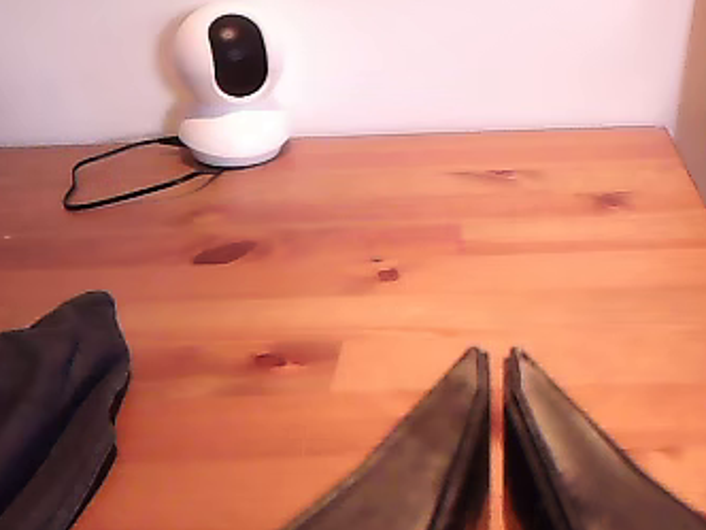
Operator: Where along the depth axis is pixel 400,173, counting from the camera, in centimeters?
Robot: about 76.1 centimeters
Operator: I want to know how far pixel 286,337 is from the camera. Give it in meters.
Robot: about 0.549 meters
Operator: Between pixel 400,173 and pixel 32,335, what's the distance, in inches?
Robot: about 13.2 inches
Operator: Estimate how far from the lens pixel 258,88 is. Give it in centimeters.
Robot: about 79.6 centimeters
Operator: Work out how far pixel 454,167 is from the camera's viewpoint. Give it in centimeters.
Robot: about 76.6 centimeters
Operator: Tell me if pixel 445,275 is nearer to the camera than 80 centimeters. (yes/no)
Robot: yes
